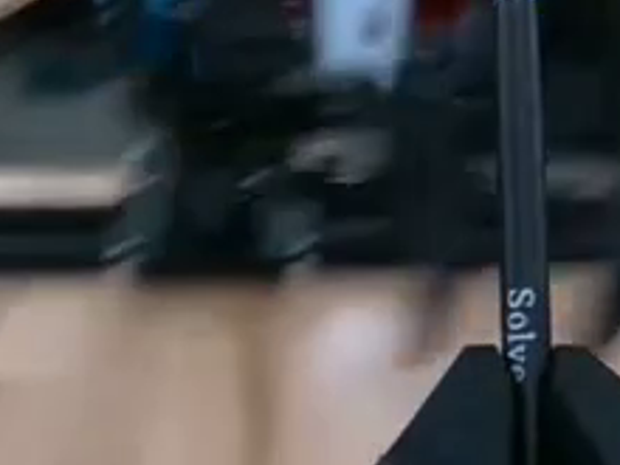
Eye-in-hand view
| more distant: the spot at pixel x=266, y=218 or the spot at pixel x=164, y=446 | the spot at pixel x=266, y=218 |
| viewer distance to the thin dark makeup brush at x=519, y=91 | 11.3 cm |
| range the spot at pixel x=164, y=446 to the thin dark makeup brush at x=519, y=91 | 34.8 cm |
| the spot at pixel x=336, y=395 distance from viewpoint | 46.6 cm |
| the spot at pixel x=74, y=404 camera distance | 46.1 cm |
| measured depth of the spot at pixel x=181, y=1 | 52.2 cm |
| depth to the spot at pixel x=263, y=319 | 53.8 cm |
